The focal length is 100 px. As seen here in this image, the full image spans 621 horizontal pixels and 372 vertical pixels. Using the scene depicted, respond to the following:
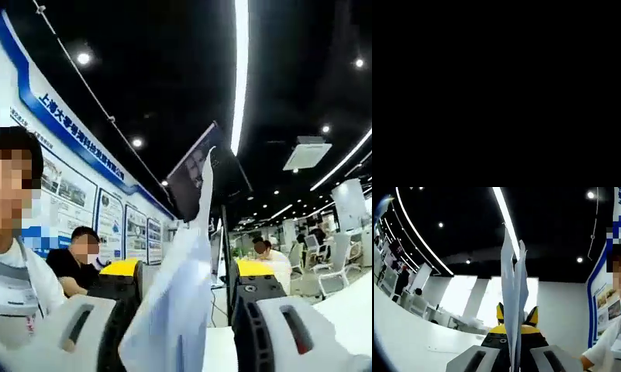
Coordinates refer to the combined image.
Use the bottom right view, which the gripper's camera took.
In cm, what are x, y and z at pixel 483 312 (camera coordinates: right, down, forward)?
(-46.0, 104.3, 294.8)

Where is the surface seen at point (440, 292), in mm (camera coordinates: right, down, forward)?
(-3089, 685, 4428)

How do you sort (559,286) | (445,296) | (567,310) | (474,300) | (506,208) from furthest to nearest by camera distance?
(445,296)
(474,300)
(559,286)
(567,310)
(506,208)

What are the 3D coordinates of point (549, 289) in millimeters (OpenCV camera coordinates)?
(1531, 288, 2521)

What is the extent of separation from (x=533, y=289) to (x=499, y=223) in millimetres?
2079

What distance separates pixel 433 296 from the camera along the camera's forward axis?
450.7cm

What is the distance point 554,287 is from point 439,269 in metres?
5.82

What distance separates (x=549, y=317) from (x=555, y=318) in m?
0.17

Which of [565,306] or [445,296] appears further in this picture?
[445,296]

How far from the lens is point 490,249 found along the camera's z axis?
9.201ft

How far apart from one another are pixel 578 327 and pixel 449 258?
5185 mm

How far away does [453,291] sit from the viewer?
13.300 feet

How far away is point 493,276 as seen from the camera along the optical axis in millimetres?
3702

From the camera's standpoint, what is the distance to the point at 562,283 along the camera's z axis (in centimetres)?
242.7

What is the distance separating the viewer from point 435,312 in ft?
8.45

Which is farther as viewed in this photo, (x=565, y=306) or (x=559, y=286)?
(x=559, y=286)

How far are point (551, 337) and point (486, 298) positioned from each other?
233.3cm

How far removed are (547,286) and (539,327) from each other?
1.24m

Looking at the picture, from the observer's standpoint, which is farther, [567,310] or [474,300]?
[474,300]

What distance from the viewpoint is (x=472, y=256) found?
10.827 feet

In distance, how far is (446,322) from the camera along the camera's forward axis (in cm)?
289.6

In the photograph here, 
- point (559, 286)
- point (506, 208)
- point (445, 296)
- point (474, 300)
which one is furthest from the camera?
point (445, 296)

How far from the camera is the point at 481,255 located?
314.3 centimetres
